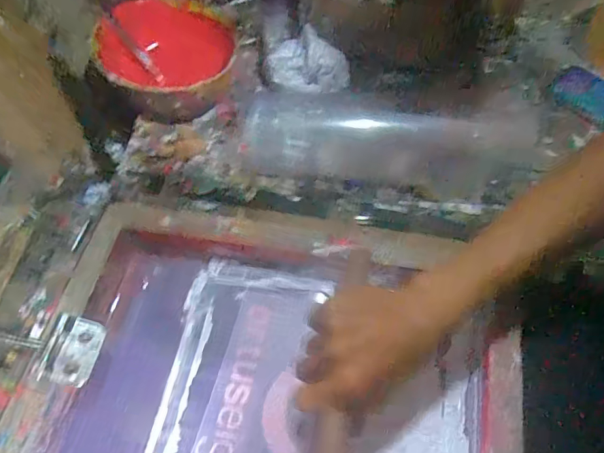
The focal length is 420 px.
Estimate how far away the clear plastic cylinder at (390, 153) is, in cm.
53.3
